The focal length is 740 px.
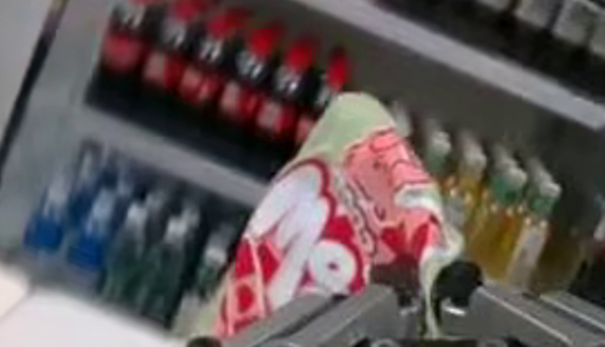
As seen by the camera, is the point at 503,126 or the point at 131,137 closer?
the point at 131,137

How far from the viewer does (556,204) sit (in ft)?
4.369

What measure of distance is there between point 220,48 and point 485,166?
52.7cm

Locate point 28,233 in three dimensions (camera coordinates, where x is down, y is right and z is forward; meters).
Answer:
(0.099, -0.466, 1.340)

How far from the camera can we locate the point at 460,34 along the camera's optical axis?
1.277 meters

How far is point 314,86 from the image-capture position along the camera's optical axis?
1.287 m

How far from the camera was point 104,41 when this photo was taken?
1.293 meters

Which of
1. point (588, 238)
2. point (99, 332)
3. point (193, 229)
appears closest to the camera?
point (99, 332)

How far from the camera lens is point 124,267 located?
1.337 meters

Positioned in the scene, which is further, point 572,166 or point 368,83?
point 368,83

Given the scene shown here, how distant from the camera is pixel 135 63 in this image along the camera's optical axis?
4.198ft

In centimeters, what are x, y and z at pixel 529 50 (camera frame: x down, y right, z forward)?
(-22.1, 41.1, 128.0)

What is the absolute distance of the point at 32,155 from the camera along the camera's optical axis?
1321 millimetres

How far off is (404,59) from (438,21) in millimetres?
267

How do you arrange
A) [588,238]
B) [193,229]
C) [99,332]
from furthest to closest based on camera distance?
[193,229]
[588,238]
[99,332]

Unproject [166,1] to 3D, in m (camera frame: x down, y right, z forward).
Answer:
(-0.305, -0.237, 1.306)

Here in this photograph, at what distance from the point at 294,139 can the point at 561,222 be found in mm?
502

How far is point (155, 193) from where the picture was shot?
145.0 centimetres

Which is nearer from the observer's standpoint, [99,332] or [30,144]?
[99,332]

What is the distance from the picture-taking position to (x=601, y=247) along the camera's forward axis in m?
1.185

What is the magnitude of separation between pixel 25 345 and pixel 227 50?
806 mm

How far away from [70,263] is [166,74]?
367mm

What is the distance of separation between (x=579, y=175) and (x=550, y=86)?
18.2 centimetres
